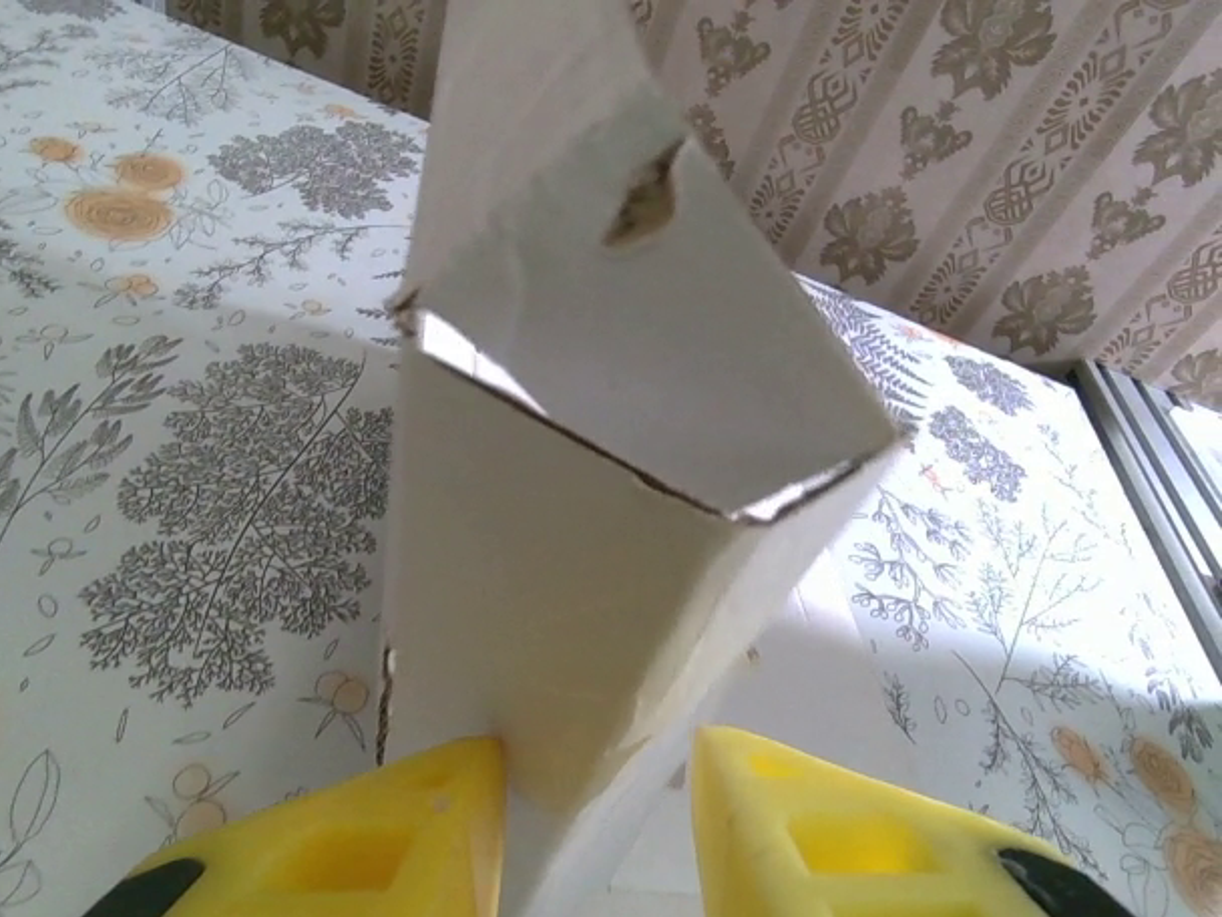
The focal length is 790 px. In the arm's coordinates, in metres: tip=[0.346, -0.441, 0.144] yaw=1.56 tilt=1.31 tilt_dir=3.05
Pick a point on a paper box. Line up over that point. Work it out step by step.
Paper box: pixel (640, 431)
Going straight down, the gripper lands at: (600, 770)
Offset right in the image ~ -0.012 m (as if seen from straight overhead; perspective puts the point's pixel right of the landing spot)
Offset up in the image ~ -0.002 m
Image right, in the arm's axes = (cos(yaw), sin(yaw)) = (cos(1.56), sin(1.56)) = (0.011, 1.000)
Image up, in the arm's axes = (-sin(yaw), cos(yaw)) = (-1.000, 0.011)
Move = offset right * image right + offset up * image up = -0.012 * (0.011, 1.000) + (-0.002) * (-1.000, 0.011) = (0.002, -0.012) m
Target = tip + move = (0.346, -0.441) + (0.002, -0.012) = (0.348, -0.453) m
Distance to move = sqrt(0.002**2 + (-0.012)**2) = 0.012 m
Lined up before moving (within 0.02 m)? 0.012 < 0.02, so yes
